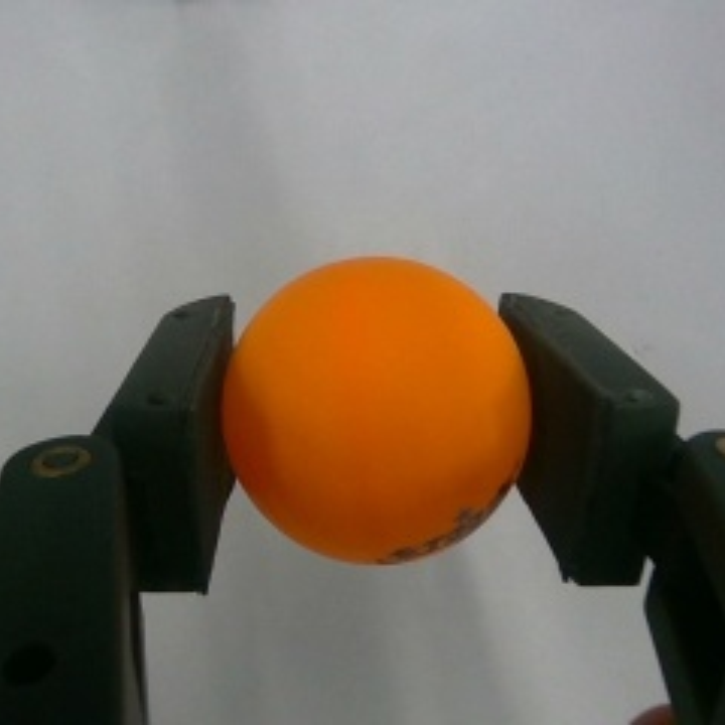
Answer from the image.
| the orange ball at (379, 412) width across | 41 mm |
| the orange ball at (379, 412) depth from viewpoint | 80 mm |
